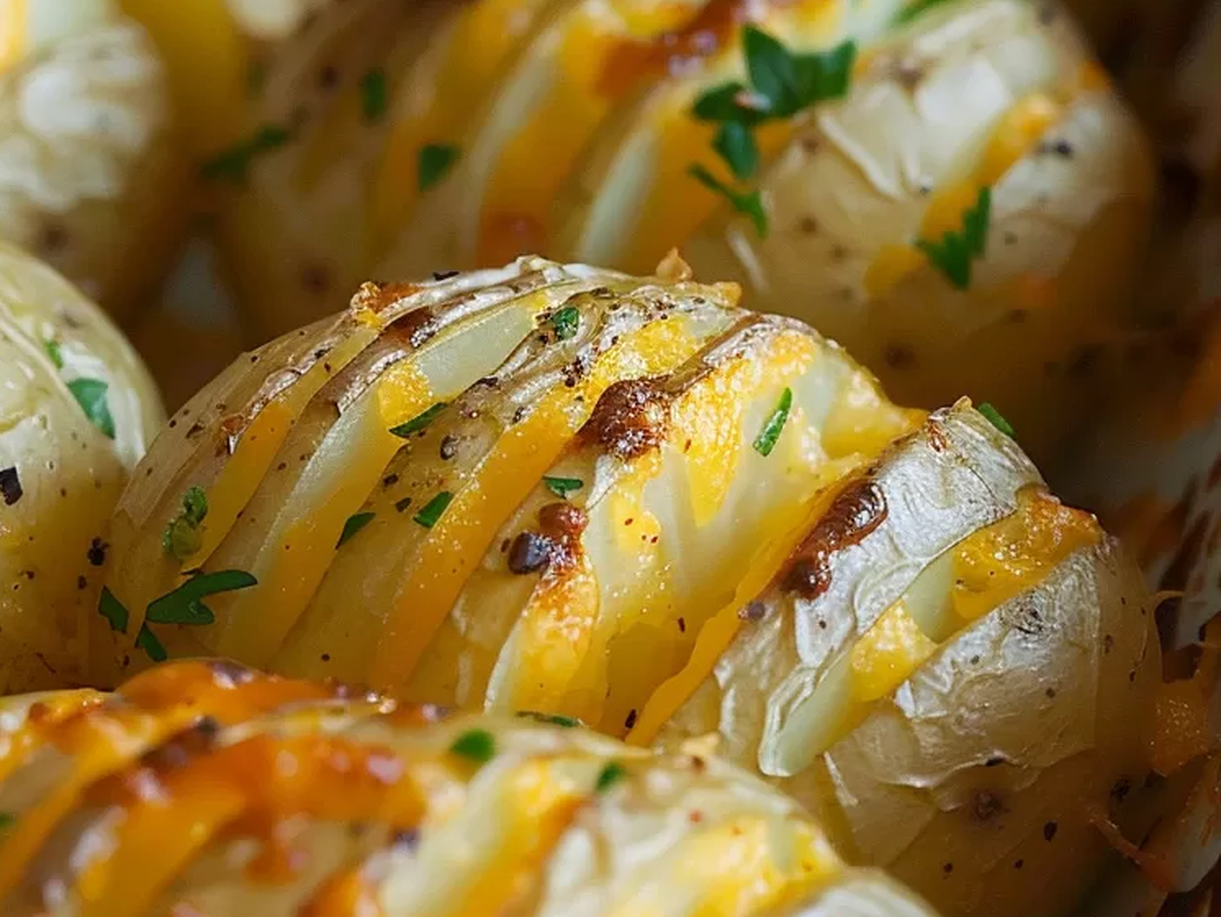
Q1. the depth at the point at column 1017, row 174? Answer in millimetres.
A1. 334 millimetres

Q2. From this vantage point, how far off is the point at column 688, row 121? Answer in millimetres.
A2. 325 millimetres

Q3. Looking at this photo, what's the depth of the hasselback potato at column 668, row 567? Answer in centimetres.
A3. 28.1 centimetres

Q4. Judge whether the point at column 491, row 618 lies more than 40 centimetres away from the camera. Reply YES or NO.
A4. NO

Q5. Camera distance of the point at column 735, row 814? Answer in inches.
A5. 10.1 inches

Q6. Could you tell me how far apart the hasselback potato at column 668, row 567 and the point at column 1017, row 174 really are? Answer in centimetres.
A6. 7.1 centimetres

